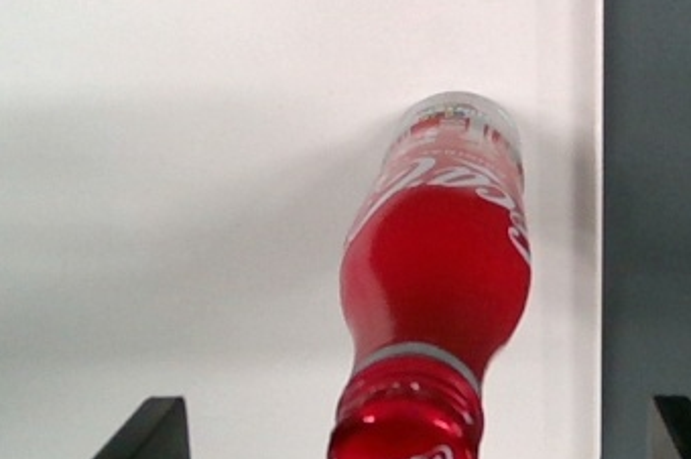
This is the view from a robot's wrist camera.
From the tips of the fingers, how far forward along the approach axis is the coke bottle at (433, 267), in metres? 0.032 m
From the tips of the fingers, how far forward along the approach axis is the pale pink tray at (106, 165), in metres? 0.169 m
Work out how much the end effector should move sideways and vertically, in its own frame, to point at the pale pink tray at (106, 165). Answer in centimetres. Left by 13.7 cm, then up by 2.2 cm
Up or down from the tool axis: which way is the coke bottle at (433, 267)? Up
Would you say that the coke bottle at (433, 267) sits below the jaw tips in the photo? No
